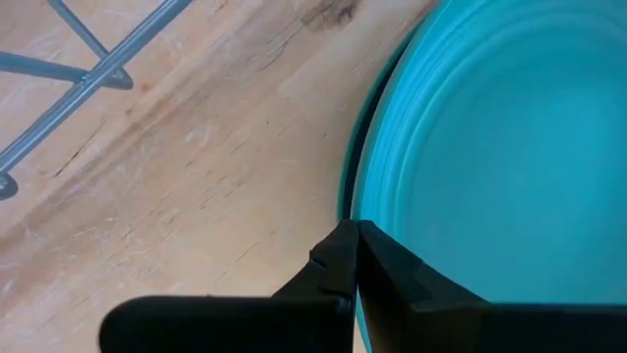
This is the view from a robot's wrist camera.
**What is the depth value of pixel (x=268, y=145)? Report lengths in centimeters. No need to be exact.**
From the viewpoint of this photo, pixel (x=268, y=145) is 18 cm away.

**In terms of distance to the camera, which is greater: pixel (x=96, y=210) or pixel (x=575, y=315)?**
Out of pixel (x=96, y=210) and pixel (x=575, y=315), the one further from the camera is pixel (x=96, y=210).

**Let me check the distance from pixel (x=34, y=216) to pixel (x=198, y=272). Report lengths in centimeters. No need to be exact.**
As the crow flies, pixel (x=34, y=216) to pixel (x=198, y=272) is 9 cm.

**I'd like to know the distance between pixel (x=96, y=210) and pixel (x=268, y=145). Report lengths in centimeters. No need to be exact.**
A straight line from pixel (x=96, y=210) to pixel (x=268, y=145) would be 10 cm long.

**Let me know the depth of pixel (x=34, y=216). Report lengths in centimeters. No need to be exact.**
Pixel (x=34, y=216) lies at roughly 17 cm from the camera.

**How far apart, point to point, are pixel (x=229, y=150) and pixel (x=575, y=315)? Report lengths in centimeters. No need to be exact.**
Pixel (x=229, y=150) and pixel (x=575, y=315) are 16 cm apart.

